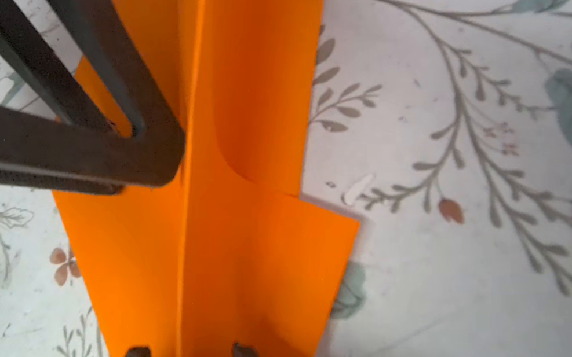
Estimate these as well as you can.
How far is the spot at pixel (349, 181) from me, looking through this camera? No need to be exact. Don't use digits. Answer: Twelve centimetres
Please verify whether the lens is less than 30 centimetres from the spot at pixel (561, 48). Answer: Yes
What depth does the camera see the spot at pixel (552, 48) at? No need to be exact. Don't use digits. Answer: Thirteen centimetres
Along the viewing direction, how far away is the orange paper at pixel (240, 243)? No need to be exact. Don't use digits. Answer: Eleven centimetres
